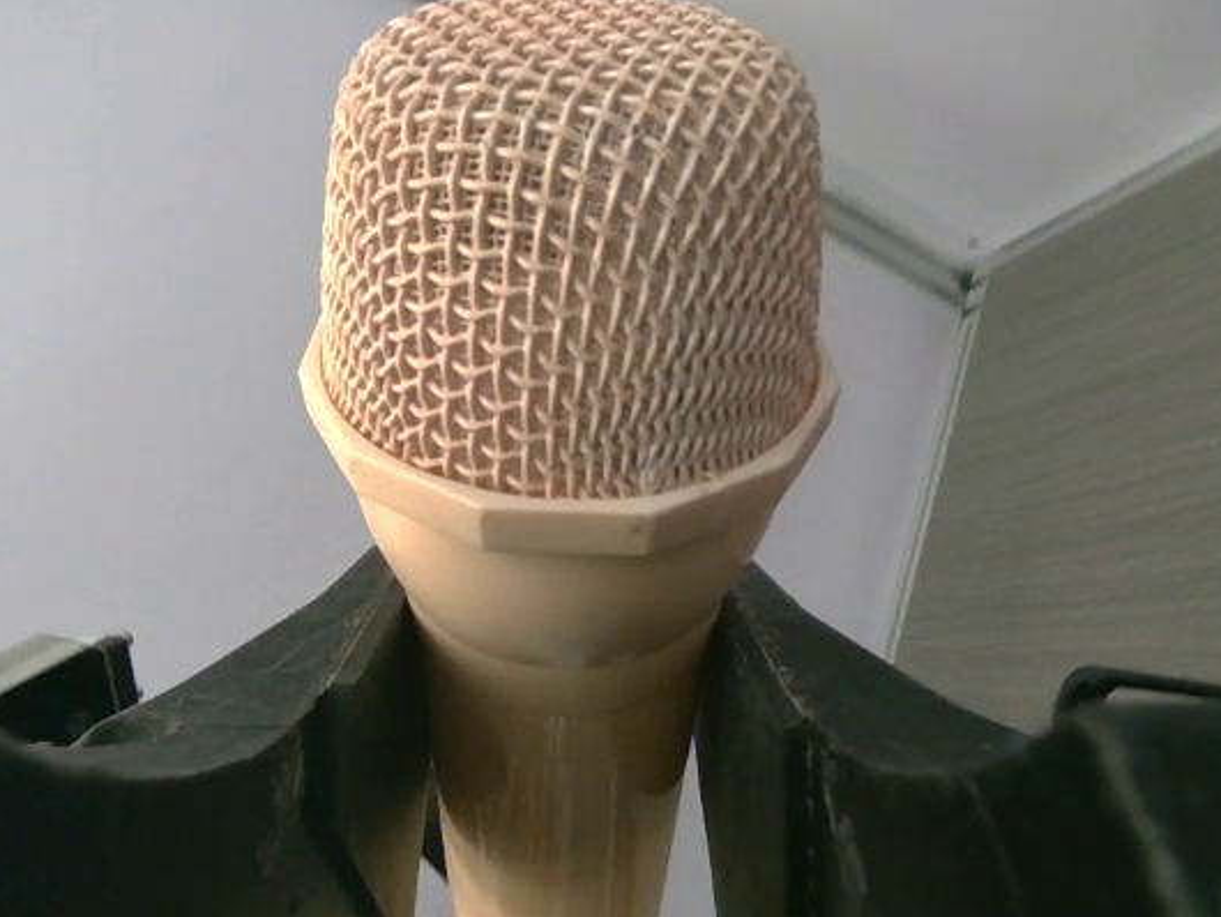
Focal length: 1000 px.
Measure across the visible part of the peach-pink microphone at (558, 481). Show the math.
Physical size ≈ 3.9 cm
Edges: (351, 481), (789, 481)
Size in the image = 789 − 351 = 438 px
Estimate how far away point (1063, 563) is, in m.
0.619
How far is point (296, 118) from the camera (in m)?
0.763
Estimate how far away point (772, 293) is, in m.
0.086
